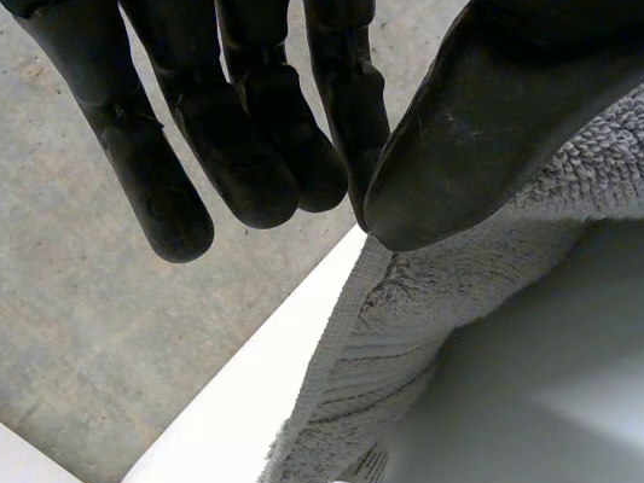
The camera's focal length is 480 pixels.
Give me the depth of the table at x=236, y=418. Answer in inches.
17.9
